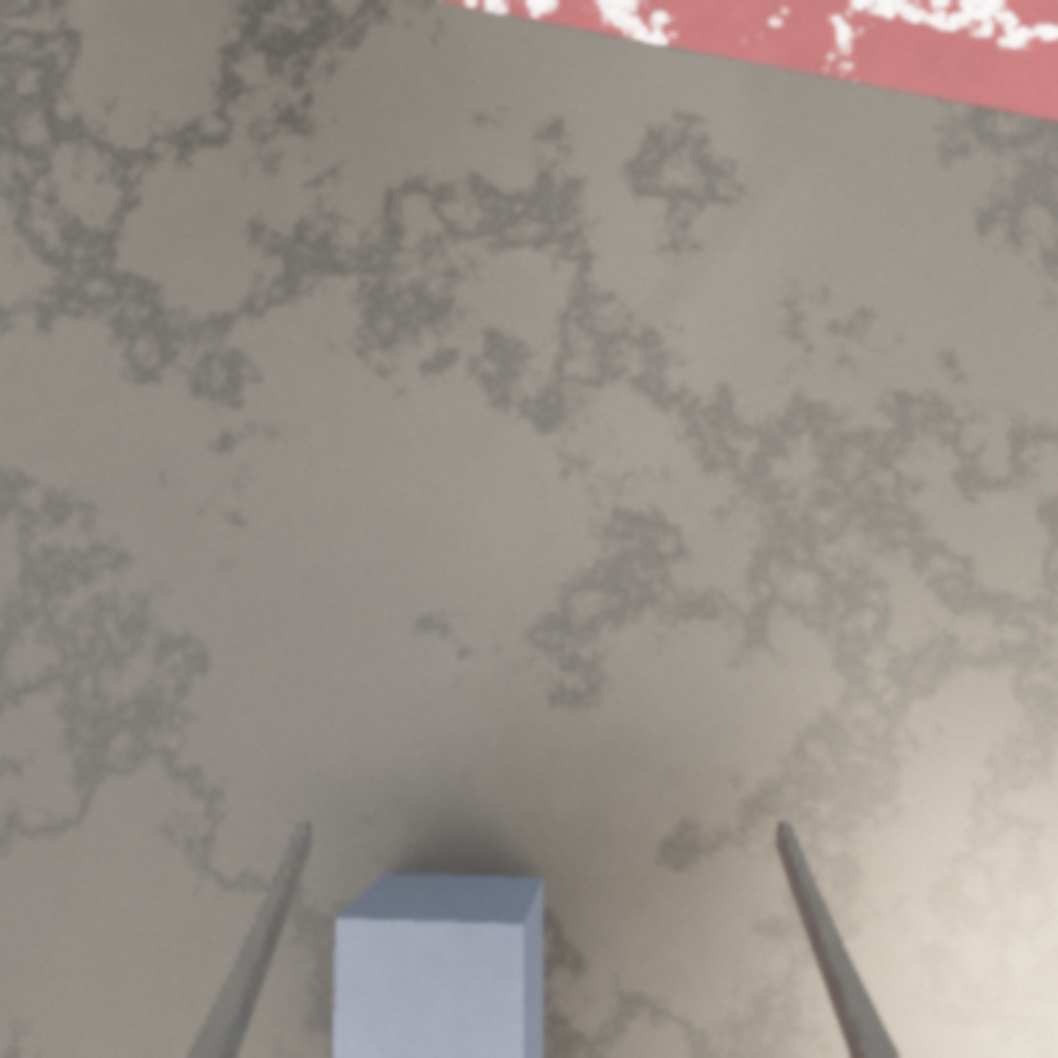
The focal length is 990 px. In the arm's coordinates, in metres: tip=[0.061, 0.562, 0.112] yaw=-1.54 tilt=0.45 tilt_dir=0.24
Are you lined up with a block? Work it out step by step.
Block: at (442, 968)
Where the gripper would land: (569, 781)
Offset right in the picture: about -0.021 m
Offset up in the picture: about -0.028 m
Picture right, in the arm's axes = (cos(yaw), sin(yaw)) = (cos(-1.54), sin(-1.54)) = (0.031, -1.000)
Picture up, in the arm's axes = (-sin(yaw), cos(yaw)) = (1.000, 0.031)
Move = offset right * picture right + offset up * picture up = -0.021 * (0.031, -1.000) + (-0.028) * (1.000, 0.031) = (-0.029, 0.020) m
Target = tip + move = (0.061, 0.562) + (-0.029, 0.020) = (0.032, 0.582) m
Distance to move = sqrt((-0.029)^2 + 0.020^2) = 0.035 m
Lined up (within 0.02 m)? 0.035 >= 0.02, so no
